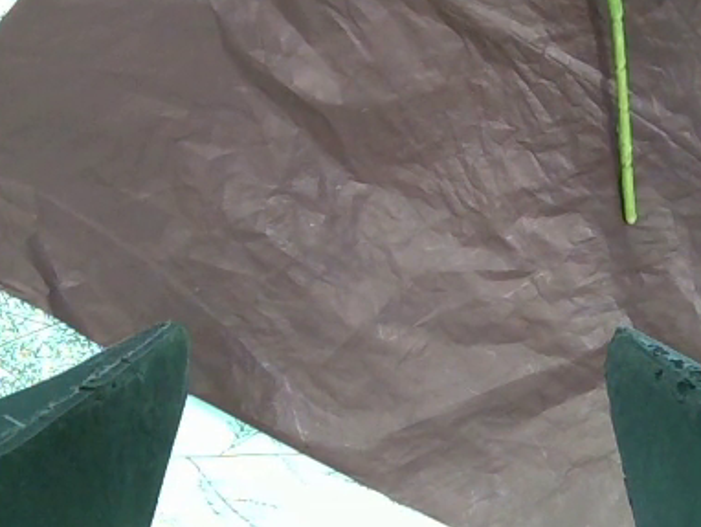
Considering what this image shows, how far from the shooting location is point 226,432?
0.332m

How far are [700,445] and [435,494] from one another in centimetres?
26.4

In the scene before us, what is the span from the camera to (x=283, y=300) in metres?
0.349

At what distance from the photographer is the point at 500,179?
0.389m

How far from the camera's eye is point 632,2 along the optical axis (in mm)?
433

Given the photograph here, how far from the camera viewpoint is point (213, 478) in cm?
32.7

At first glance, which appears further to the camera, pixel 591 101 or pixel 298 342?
pixel 591 101

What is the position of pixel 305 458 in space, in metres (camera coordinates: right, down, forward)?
(-0.021, 0.091, 0.338)

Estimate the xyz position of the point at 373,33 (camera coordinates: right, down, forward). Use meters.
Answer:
(0.013, -0.125, 0.387)

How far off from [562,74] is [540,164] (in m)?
0.060

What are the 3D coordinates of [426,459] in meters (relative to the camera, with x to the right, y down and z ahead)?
(0.038, 0.096, 0.351)

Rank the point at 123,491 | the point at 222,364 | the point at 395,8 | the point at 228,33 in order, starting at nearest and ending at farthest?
the point at 123,491
the point at 222,364
the point at 228,33
the point at 395,8

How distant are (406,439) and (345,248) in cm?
9.9

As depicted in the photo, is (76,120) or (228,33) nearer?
(76,120)

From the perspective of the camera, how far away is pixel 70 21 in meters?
0.349

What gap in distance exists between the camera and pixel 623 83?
40.9cm

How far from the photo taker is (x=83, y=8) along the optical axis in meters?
0.352

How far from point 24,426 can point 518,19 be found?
38.3 cm

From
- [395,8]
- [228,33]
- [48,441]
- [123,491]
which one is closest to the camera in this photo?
[48,441]

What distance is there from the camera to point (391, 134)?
0.379 m

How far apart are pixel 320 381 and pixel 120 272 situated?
105mm

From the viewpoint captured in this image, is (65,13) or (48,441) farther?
(65,13)

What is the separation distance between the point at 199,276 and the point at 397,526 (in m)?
0.151
